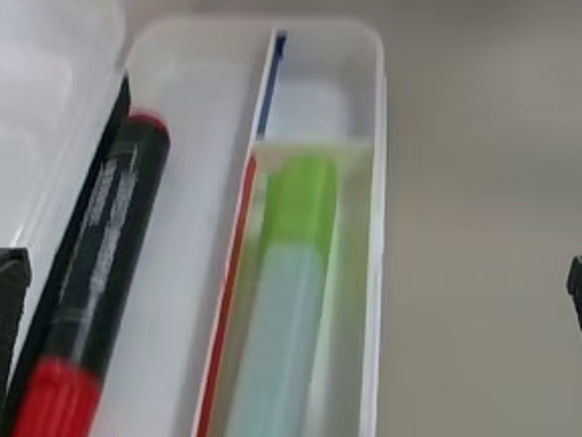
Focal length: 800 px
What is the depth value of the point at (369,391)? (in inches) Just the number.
7.6
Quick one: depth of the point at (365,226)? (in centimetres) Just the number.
23.0
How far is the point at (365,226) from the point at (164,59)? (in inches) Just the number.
4.0
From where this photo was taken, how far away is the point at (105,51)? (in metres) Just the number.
0.239
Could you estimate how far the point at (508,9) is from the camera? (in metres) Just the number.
0.297
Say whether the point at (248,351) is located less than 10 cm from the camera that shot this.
no
